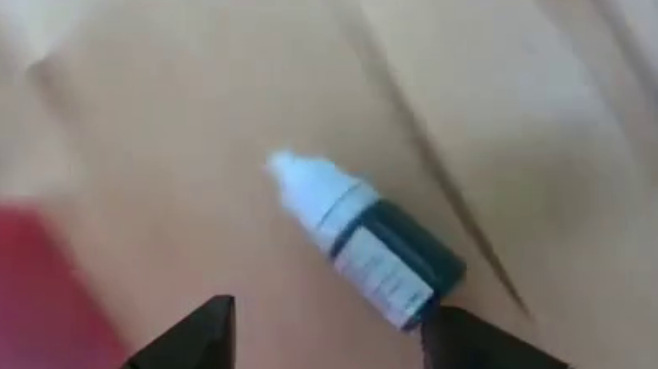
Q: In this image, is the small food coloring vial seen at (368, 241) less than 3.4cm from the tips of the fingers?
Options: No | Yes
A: Yes
